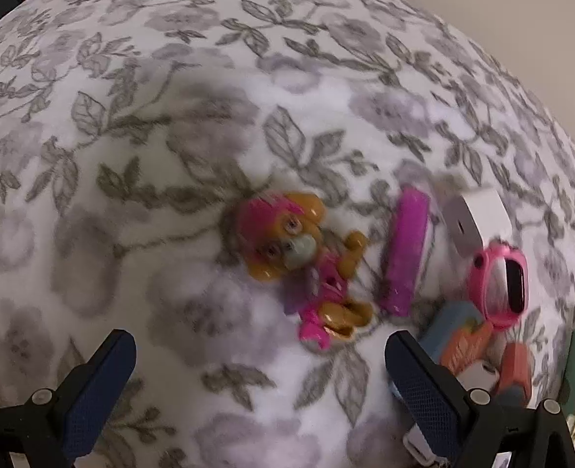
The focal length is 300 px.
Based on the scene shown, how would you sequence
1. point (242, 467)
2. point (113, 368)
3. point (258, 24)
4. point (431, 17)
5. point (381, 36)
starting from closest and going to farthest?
point (113, 368) < point (242, 467) < point (258, 24) < point (381, 36) < point (431, 17)

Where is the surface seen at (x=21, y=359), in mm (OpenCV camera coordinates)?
(-151, 71, 111)

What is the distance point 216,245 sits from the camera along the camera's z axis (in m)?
0.15

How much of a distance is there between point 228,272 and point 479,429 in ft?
0.43

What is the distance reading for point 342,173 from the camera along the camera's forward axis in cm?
18.3

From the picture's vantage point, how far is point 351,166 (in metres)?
0.18

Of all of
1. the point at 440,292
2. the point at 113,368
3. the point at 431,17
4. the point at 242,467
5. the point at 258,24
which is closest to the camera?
the point at 113,368

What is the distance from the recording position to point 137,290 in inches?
5.48

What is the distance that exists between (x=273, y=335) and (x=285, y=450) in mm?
63

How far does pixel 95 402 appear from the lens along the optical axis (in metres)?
0.07

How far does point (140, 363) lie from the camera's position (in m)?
0.13

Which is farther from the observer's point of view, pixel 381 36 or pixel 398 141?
pixel 381 36

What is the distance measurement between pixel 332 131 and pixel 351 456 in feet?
0.65

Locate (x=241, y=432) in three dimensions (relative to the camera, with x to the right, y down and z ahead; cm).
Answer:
(-2.1, 9.8, 12.5)

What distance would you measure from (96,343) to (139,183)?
0.09 m

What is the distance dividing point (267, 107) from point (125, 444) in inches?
8.66

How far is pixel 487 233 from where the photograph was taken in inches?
6.25

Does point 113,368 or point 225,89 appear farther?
point 225,89

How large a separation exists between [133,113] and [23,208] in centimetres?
9.9

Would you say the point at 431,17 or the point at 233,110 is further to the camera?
the point at 431,17

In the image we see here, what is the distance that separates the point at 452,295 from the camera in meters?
0.17

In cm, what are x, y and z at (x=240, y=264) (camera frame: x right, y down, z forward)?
(-2.4, 1.6, 15.4)

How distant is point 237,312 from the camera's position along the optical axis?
0.476 feet
